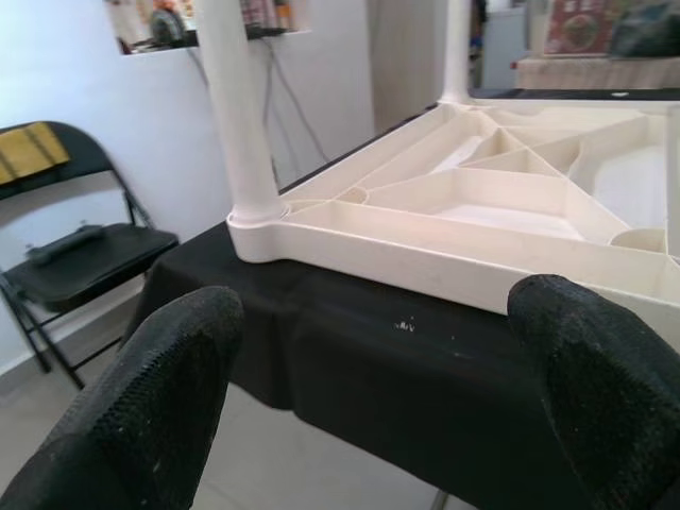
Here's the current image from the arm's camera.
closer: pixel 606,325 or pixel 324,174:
pixel 606,325
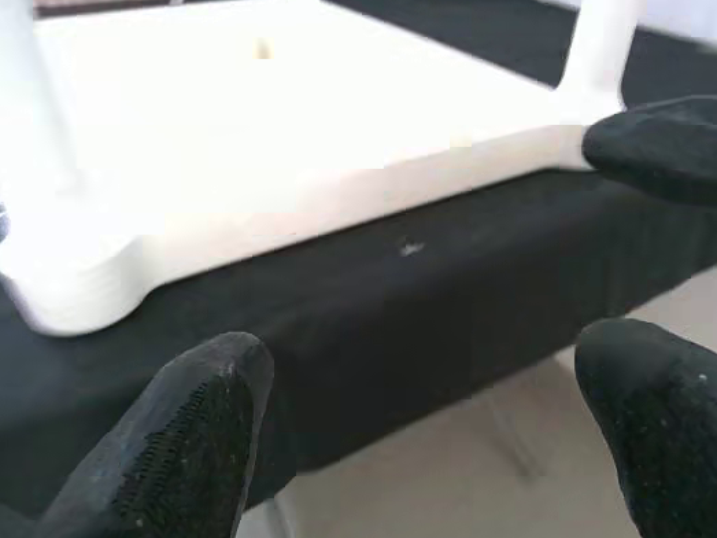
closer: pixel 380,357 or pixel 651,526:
pixel 651,526
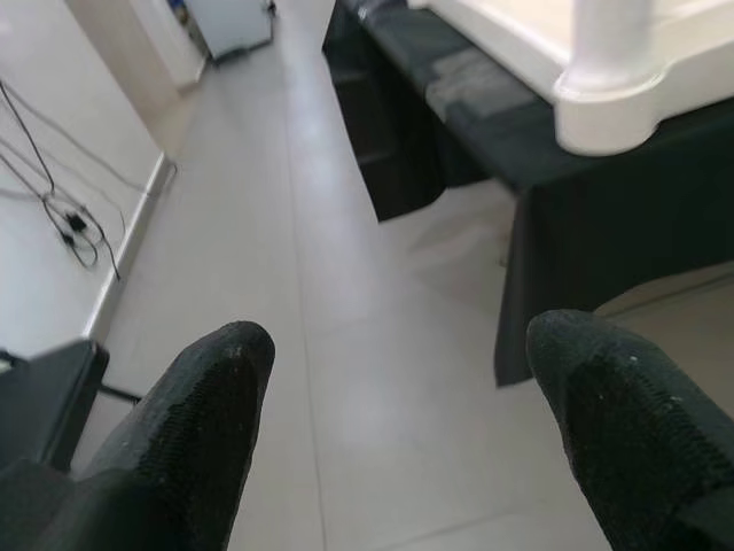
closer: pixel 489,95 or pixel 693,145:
pixel 693,145
